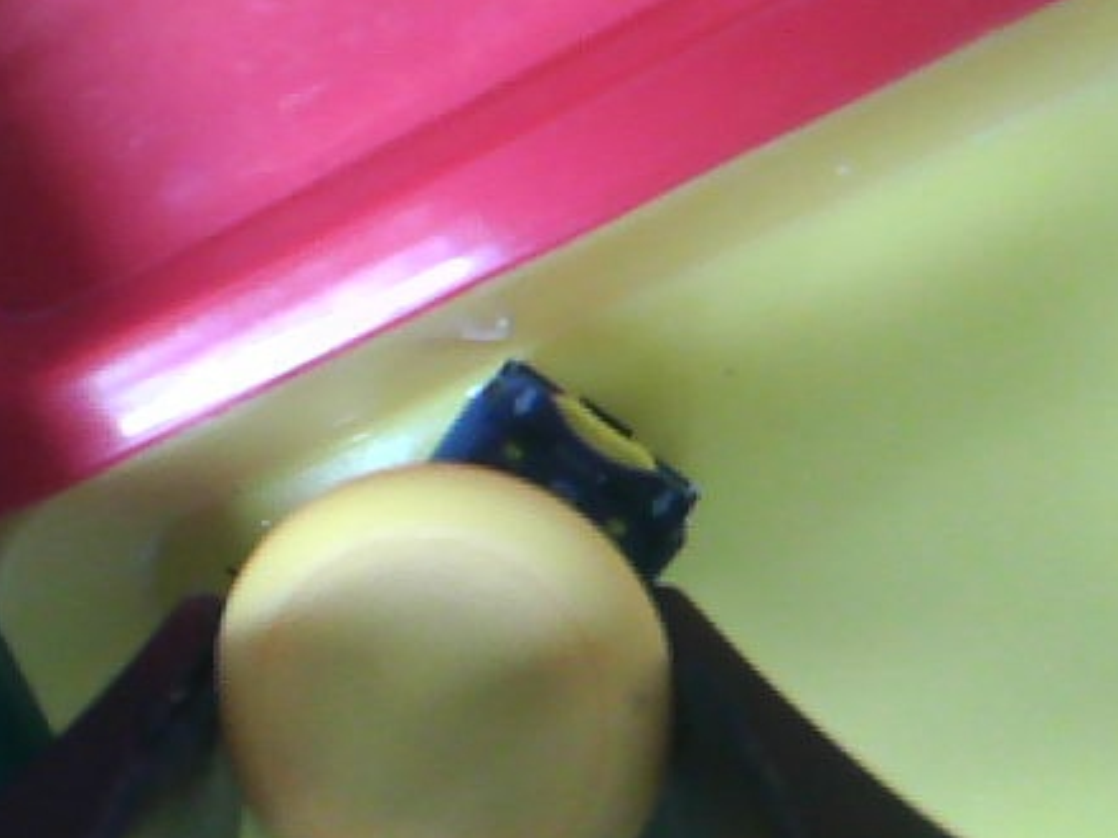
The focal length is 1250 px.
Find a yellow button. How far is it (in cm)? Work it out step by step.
Location: (448, 684)
Edge pixels: (225, 711), (666, 677)
Apparent span = √((666 - 225)² + (711 - 677)²) = 442 px
Physical span ≈ 3.5 cm
Distance = focal length × physical span / apparent span = 1250 × 3.5 / 442 = 9.9 cm
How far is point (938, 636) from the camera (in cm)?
17.2
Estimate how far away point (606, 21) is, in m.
0.173
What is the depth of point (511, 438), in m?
0.151
